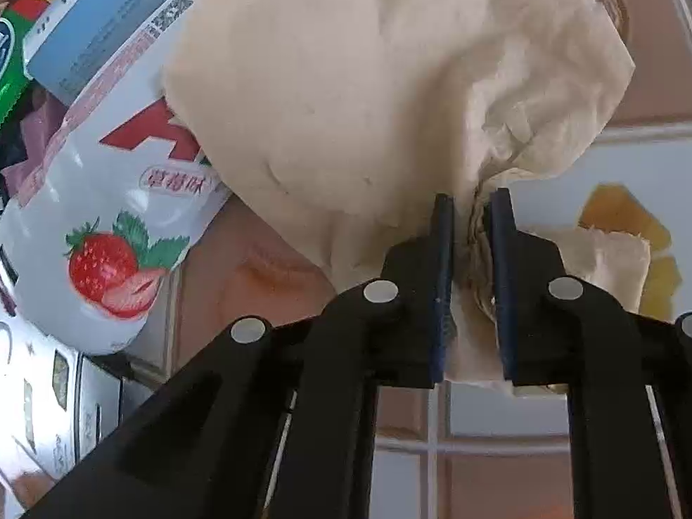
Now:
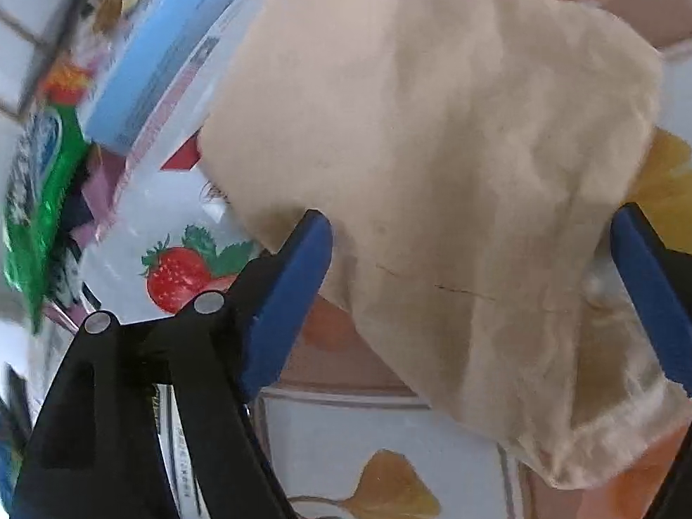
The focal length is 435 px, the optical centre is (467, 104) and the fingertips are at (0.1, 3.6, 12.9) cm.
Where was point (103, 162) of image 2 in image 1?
[48, 101]
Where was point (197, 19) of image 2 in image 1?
out of view
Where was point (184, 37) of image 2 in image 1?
out of view
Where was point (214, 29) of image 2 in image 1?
out of view
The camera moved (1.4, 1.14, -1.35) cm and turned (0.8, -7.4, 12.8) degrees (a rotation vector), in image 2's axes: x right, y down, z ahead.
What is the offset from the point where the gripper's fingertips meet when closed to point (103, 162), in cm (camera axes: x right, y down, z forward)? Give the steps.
Same point in image 1: (48, 101)
Lens distortion: too large to triangulate
Estimated depth ≈ 15.8 cm
Right of the camera ≈ -18.1 cm
Down from the camera ≈ 2.9 cm
From the fingertips = (right, down, depth) − fingertips = (-18.1, 2.9, 15.8) − (0.1, 3.6, 12.9) = (-18.2, -0.7, 2.9) cm
Between the fingers? no
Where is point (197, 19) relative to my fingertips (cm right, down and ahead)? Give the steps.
Same point in image 1: out of view, so can't triangulate
Estimated depth ≈ 16.5 cm
Right of the camera ≈ -12.1 cm
Down from the camera ≈ -3.8 cm
From the fingertips = (right, down, depth) − fingertips = (-12.1, -3.8, 16.5) − (0.1, 3.6, 12.9) = (-12.2, -7.4, 3.6) cm
Between the fingers? no
